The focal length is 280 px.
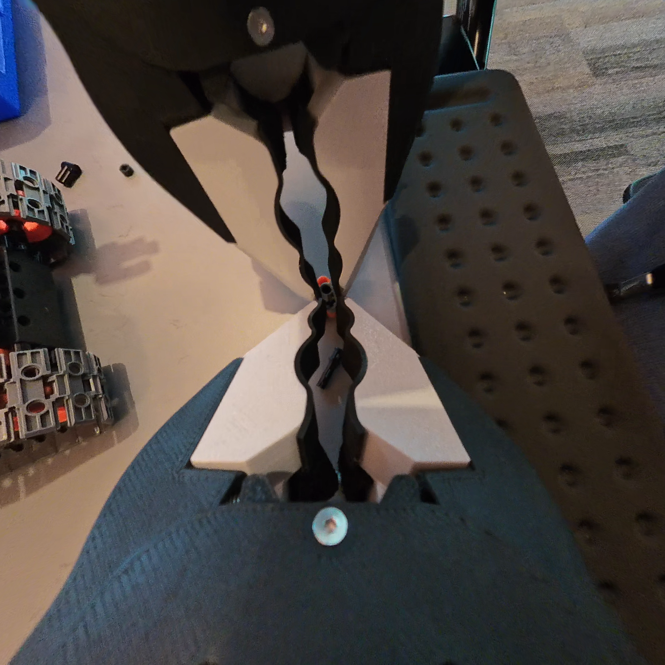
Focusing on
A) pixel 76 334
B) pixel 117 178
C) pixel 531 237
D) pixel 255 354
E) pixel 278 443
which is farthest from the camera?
pixel 117 178

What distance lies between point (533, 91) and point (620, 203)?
23.03 inches

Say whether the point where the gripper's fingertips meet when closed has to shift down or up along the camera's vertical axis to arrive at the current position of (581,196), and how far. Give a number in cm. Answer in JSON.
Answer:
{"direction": "up", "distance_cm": 48.1}

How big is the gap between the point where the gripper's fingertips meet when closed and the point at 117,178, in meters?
0.184

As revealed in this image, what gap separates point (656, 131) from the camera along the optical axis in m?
1.063

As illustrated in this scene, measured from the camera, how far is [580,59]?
1.171 meters

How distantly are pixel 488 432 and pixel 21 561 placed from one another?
0.230 metres

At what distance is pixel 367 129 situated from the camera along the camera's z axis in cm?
8.7

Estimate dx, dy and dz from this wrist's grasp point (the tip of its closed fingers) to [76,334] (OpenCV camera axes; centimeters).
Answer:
(-15.6, 1.7, 1.9)

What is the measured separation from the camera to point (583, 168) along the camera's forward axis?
1.047 m

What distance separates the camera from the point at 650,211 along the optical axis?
0.157 metres

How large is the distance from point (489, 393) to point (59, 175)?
0.983 ft

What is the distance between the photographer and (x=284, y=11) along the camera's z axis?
62mm

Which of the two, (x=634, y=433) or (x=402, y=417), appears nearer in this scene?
(x=402, y=417)

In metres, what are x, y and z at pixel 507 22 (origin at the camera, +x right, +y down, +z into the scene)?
(0.782, -1.386, 1.246)

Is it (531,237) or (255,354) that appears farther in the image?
(531,237)

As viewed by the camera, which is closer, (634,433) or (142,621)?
(142,621)

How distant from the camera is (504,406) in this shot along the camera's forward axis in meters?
0.129

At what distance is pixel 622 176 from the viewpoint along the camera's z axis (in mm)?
1028

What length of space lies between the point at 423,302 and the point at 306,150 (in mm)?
91

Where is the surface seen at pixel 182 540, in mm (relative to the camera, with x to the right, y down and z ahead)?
(-25, 35, 47)

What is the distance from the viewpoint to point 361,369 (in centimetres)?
9.2

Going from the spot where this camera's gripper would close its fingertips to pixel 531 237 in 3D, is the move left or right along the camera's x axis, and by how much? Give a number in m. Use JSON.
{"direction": "right", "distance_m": 0.106}

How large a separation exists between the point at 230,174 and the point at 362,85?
46 millimetres

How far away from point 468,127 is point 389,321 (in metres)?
0.126

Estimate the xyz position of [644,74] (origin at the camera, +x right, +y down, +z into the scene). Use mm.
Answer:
(1264, -1047, 1132)

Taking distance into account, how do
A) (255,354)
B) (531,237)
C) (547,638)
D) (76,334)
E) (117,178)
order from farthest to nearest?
(117,178) > (76,334) > (531,237) > (255,354) > (547,638)
